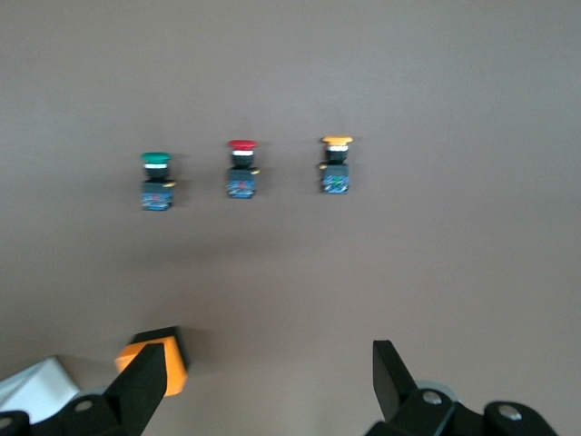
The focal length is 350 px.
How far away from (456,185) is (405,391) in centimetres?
47.1

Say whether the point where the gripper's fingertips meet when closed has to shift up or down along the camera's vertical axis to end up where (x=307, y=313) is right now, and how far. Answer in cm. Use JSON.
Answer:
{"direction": "down", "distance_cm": 9.2}

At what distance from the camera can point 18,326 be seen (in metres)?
0.559

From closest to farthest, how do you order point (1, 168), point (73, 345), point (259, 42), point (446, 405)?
point (446, 405), point (259, 42), point (1, 168), point (73, 345)

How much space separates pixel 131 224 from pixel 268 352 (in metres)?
0.299

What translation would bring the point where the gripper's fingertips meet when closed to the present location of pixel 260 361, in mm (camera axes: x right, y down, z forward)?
(-42, 179, 422)

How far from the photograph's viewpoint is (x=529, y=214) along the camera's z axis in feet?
1.754

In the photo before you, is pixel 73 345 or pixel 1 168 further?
pixel 73 345

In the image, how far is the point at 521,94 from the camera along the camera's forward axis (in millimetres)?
492

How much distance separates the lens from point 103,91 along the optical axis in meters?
0.478

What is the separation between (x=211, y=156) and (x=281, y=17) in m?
0.209

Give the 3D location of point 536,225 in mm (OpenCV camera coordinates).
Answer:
(377, 10, 539)

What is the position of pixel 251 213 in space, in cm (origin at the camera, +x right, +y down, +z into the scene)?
(-6.1, -1.0, 52.5)

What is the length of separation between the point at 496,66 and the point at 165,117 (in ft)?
1.525

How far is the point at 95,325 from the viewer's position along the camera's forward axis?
0.562 metres

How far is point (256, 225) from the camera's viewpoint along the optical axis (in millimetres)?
529

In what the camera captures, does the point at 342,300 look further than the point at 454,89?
Yes

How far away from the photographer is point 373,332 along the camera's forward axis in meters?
0.577

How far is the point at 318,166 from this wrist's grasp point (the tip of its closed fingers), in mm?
377

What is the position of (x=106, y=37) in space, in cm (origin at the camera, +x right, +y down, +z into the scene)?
(-24.7, -24.1, 46.2)

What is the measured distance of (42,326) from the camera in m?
0.560

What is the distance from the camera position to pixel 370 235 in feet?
1.765

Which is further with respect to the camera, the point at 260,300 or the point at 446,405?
the point at 260,300

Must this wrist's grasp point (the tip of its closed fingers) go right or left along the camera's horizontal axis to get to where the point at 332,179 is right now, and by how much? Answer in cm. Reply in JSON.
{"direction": "right", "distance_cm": 6.6}

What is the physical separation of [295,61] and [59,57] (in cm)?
31.7

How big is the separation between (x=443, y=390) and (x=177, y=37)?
697mm

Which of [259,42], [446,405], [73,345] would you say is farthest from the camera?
[73,345]
